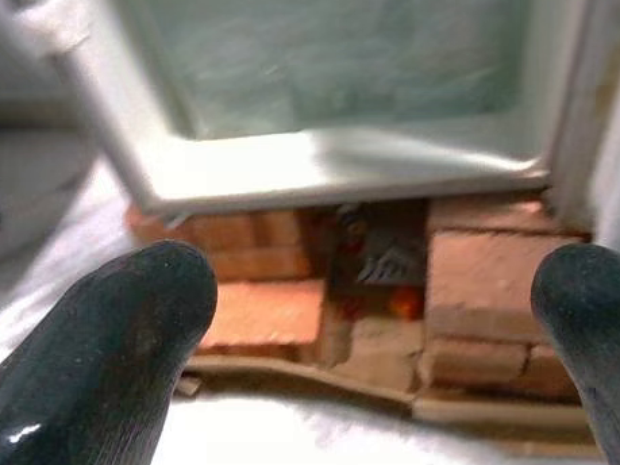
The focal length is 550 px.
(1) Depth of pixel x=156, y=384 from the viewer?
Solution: ~8.2cm
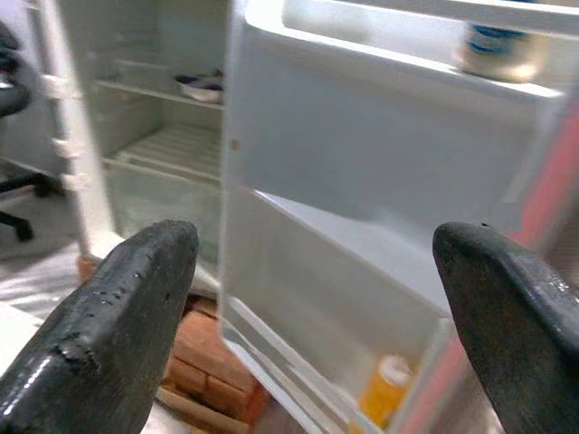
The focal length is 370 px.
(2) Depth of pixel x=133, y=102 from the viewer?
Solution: ~88.0cm
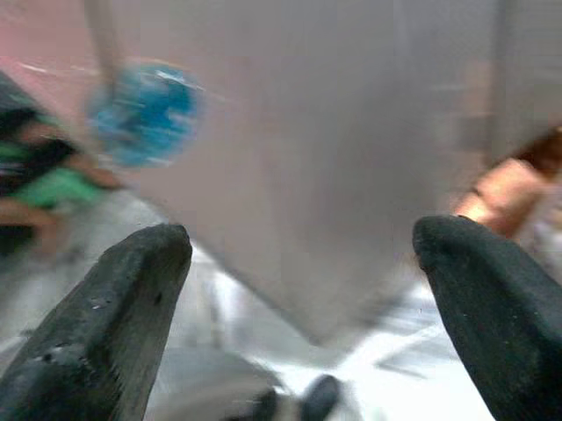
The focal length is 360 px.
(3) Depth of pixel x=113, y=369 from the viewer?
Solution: ~6.1cm
